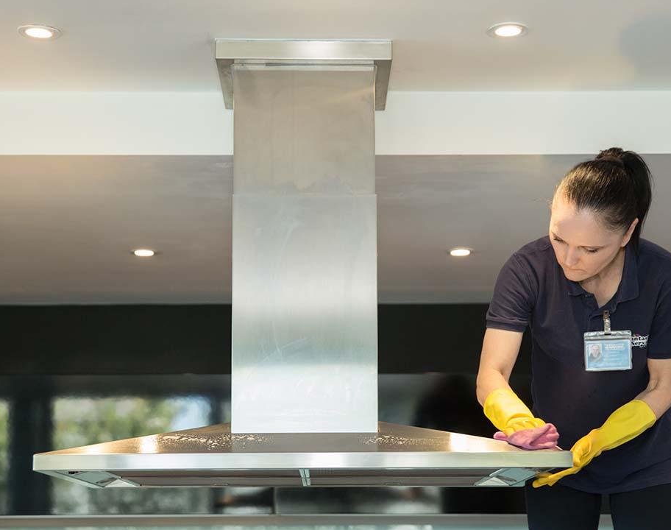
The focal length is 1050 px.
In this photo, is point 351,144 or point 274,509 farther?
point 274,509

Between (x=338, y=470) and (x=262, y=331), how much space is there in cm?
38

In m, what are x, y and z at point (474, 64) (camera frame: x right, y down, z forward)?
(0.34, -0.49, 2.55)

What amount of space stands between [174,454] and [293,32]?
1.00 m

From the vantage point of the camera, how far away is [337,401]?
231cm

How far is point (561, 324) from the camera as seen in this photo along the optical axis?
7.28ft

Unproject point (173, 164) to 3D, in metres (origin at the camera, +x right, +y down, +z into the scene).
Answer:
(-0.43, -0.27, 2.79)

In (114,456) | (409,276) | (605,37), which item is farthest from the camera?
(409,276)

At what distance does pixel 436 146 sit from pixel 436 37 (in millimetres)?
397

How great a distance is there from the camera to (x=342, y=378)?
2331 mm

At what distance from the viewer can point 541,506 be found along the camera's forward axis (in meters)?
2.25

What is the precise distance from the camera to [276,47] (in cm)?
243

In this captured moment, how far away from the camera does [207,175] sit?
114 inches

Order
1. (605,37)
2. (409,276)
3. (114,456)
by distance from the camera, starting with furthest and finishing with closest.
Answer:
1. (409,276)
2. (605,37)
3. (114,456)

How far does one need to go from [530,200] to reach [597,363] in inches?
44.3

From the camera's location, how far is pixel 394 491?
183 inches

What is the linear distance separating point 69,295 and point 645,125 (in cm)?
311

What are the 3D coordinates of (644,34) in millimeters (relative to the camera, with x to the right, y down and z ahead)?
(694, -517, 2370)

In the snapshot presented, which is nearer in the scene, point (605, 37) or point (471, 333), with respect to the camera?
point (605, 37)

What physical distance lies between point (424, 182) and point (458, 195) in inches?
7.9

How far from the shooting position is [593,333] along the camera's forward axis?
2185 mm

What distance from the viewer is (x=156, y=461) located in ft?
6.62

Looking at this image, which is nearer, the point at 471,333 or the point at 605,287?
the point at 605,287
